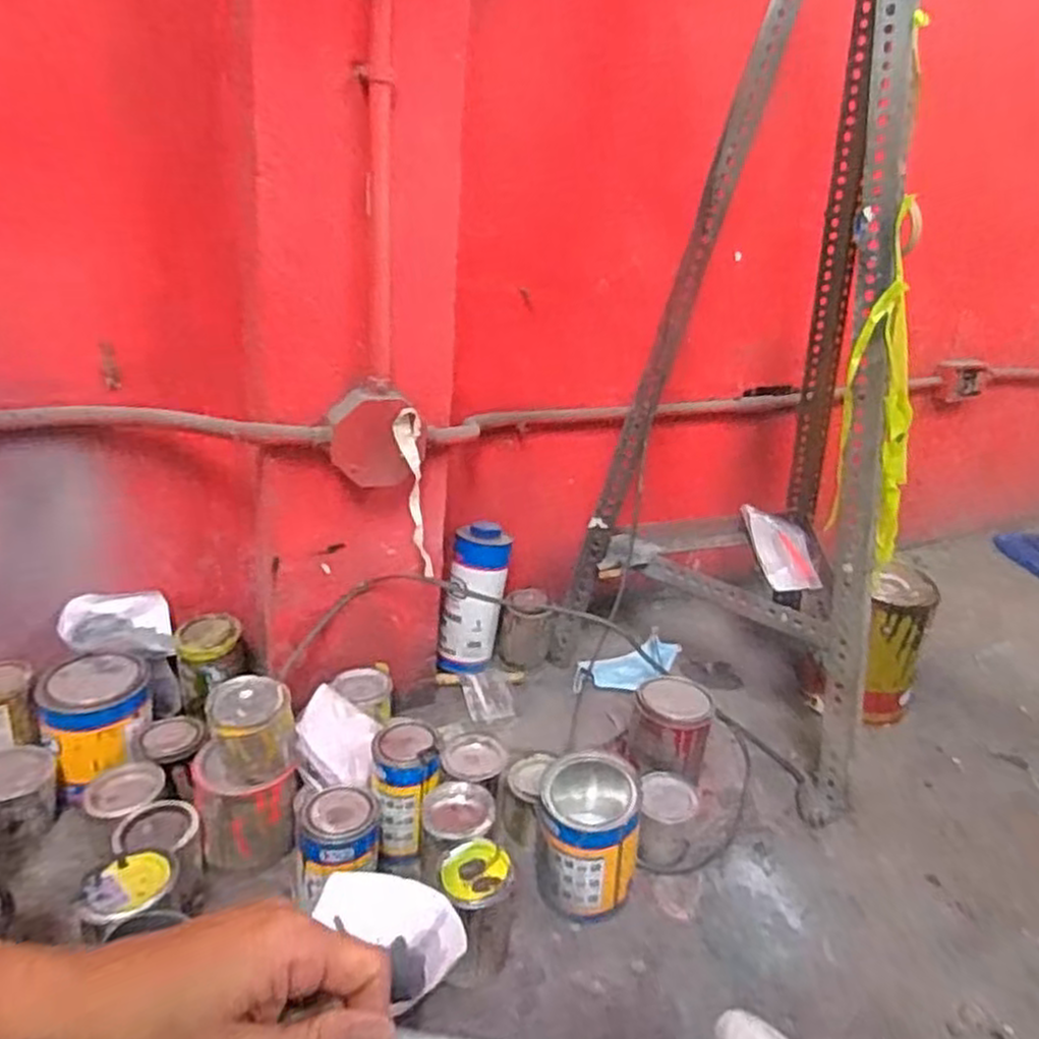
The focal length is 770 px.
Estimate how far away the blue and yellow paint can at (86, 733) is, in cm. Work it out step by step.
Edges: (81, 656), (81, 793)
Real size ≈ 15.0 cm
Size in the image = 793 - 656 = 137 px
Distance = focal length × real size / size in the image = 770 × 15.0 / 137 = 84.3 cm
